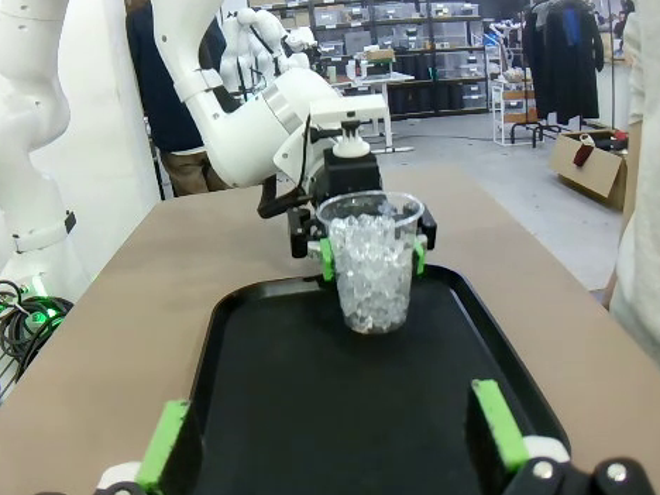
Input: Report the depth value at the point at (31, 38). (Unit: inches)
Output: Close to 25.2 in.
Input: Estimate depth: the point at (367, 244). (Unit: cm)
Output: The depth is 40.8 cm.
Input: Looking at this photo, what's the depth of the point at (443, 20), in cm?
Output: Estimated at 551.7 cm.
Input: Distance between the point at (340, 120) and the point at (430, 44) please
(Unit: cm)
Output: About 570.0 cm, straight-line.
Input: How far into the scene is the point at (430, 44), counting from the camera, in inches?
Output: Its depth is about 220.1 in.
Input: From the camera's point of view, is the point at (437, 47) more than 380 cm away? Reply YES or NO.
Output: YES
